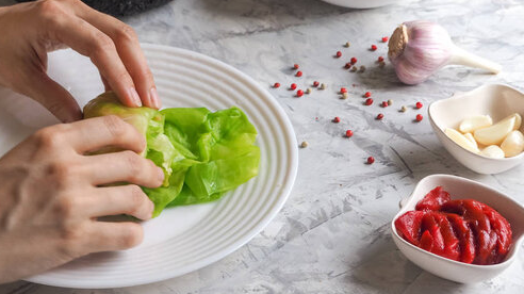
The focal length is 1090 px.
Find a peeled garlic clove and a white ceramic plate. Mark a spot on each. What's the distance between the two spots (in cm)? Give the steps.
Peeled garlic clove: pixel (495, 131), depth ≈ 81.5 cm
White ceramic plate: pixel (166, 233), depth ≈ 75.4 cm
Difference in the image plane ≈ 25.4 cm
Depth difference = 81.5 - 75.4 = 6.1 cm
Straight-line distance = √(difference in the image plane² + depth difference²) = √(25.4² + 6.1²) = 26.1 cm
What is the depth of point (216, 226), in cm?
75.4
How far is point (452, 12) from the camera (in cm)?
99.4
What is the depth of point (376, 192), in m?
0.809
